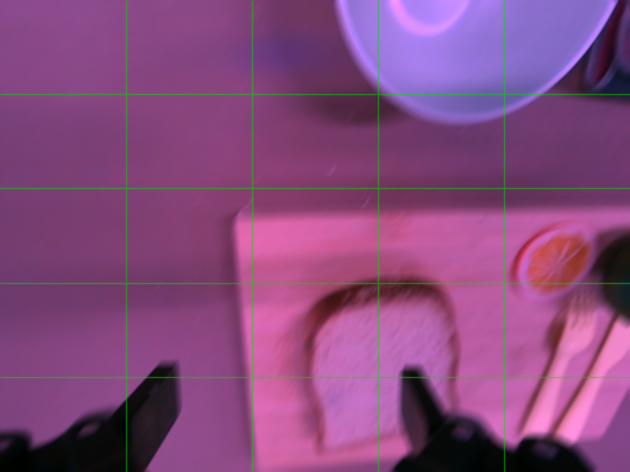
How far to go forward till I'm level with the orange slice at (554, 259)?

Looks like 4 inches.

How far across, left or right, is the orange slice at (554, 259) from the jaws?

That's 7 inches to the right.

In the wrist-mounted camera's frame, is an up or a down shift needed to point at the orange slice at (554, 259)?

Should be up.

